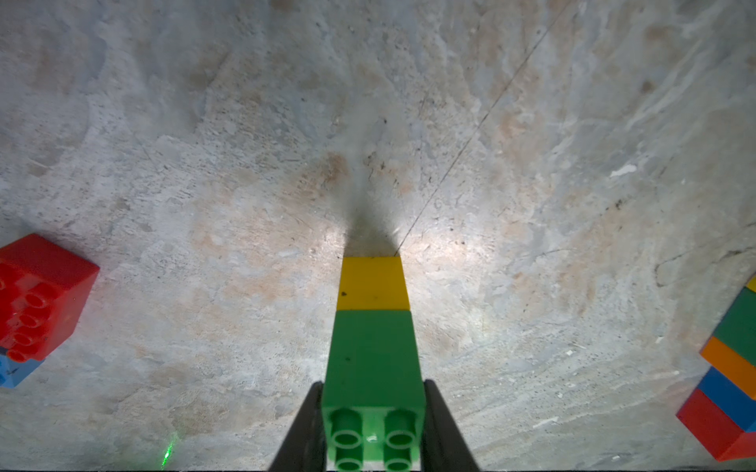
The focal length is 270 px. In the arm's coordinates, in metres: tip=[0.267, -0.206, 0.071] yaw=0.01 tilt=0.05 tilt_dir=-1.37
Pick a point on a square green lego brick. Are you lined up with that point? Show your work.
Square green lego brick: at (374, 392)
Going straight down, the gripper lands at: (373, 391)
Offset right in the image ≈ 0.000 m
Offset up in the image ≈ 0.015 m
Image right, in the arm's axes = (cos(yaw), sin(yaw)) = (cos(0.01), sin(0.01)) = (1.000, 0.010)
Image up, in the arm's axes = (-sin(yaw), cos(yaw)) = (-0.010, 1.000)
Move = offset right · image right + offset up · image up = 0.000 · (1.000, 0.010) + 0.015 · (-0.010, 1.000) = (0.000, 0.015) m
Target = tip + move = (0.267, -0.206) + (0.000, 0.015) = (0.267, -0.191) m
Length of the move = √(0.000² + 0.015²) = 0.015 m
Lined up (within 0.02 m)? 0.015 < 0.02, so yes
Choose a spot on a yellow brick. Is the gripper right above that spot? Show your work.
Yellow brick: at (371, 286)
Going straight down, the gripper lands at: (373, 391)
Offset right in the image ≈ -0.001 m
Offset up in the image ≈ 0.014 m
Image right, in the arm's axes = (cos(yaw), sin(yaw)) = (cos(0.01), sin(0.01)) = (1.000, 0.010)
Image up, in the arm's axes = (-sin(yaw), cos(yaw)) = (-0.010, 1.000)
Move = offset right · image right + offset up · image up = -0.001 · (1.000, 0.010) + 0.014 · (-0.010, 1.000) = (-0.001, 0.014) m
Target = tip + move = (0.267, -0.206) + (-0.001, 0.014) = (0.266, -0.192) m
Length of the move = √((-0.001)² + 0.014²) = 0.014 m
Lined up (within 0.02 m)? 0.014 < 0.02, so yes
